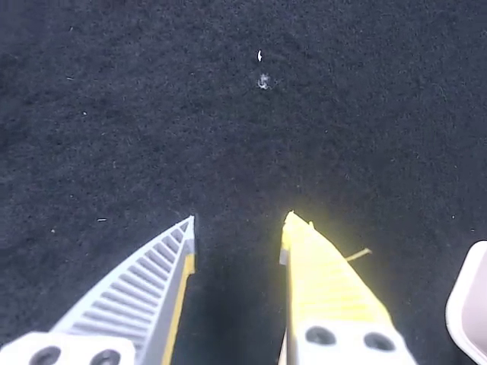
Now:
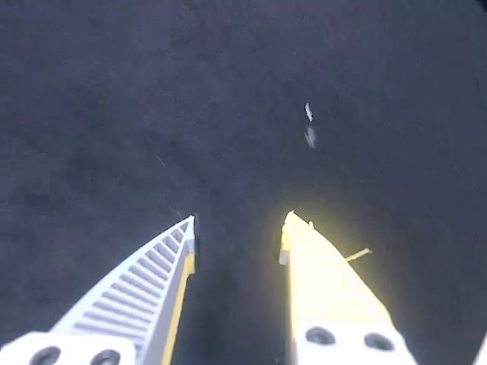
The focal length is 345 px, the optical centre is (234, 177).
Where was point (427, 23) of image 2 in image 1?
out of view
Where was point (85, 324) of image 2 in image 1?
on the gripper
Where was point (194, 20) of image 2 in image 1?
out of view
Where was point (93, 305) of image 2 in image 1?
on the gripper
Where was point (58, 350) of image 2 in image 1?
on the gripper
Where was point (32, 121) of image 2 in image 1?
out of view
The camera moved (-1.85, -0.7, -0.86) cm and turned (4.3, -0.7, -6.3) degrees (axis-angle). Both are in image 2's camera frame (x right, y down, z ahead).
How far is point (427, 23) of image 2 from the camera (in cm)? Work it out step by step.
Same point in image 1: out of view, so can't triangulate
Depth by eye ≈ 28.7 cm
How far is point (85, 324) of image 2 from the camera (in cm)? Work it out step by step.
Same point in image 1: it moves with the camera, so can't triangulate
Depth by eye ≈ 8.1 cm
